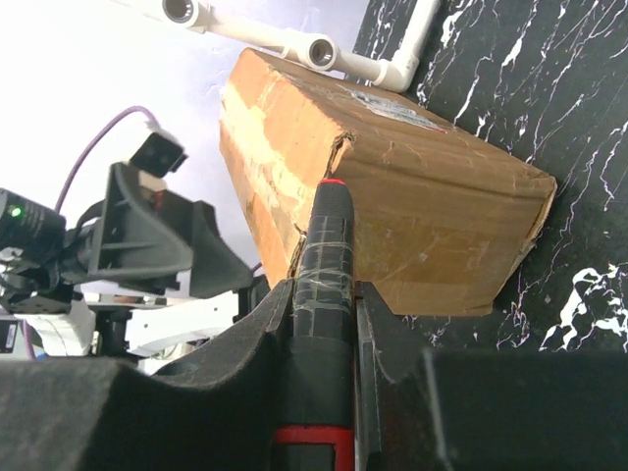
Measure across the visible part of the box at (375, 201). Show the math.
True span: about 29.5 cm
Edge pixels: (223, 154), (529, 250)
Span in pixels = sqrt((529 - 223)^2 + (250 - 154)^2) = 321 px
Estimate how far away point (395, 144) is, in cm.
25.4
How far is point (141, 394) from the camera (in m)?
0.041
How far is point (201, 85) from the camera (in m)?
0.732
